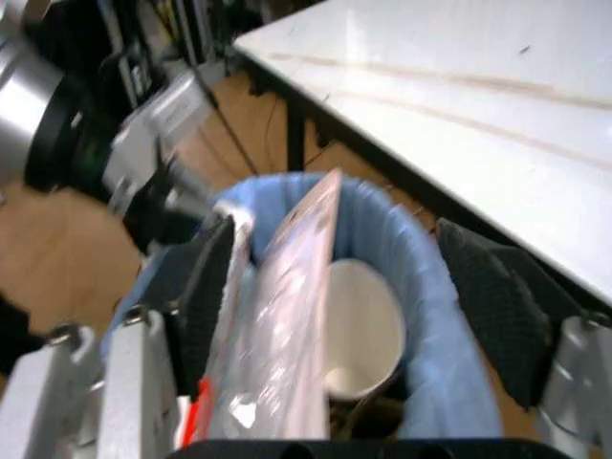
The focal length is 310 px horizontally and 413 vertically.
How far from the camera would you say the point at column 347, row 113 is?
Around 37.7 cm
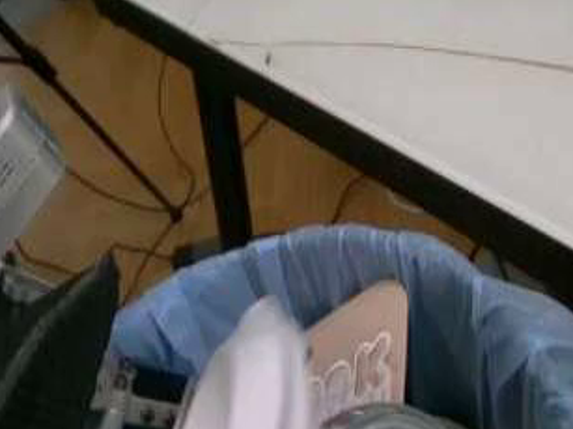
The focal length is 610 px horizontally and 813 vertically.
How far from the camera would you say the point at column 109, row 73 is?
Around 226.4 cm
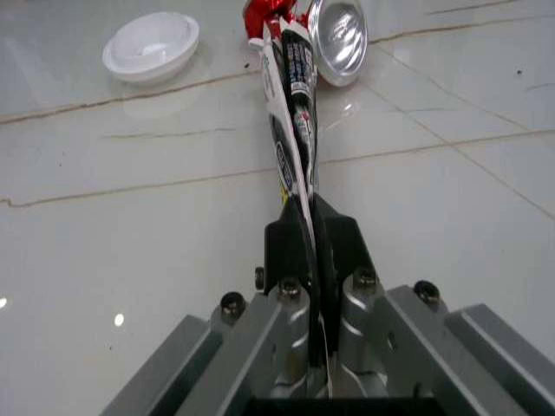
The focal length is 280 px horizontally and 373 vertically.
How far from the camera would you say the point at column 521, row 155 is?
Around 15.4 cm
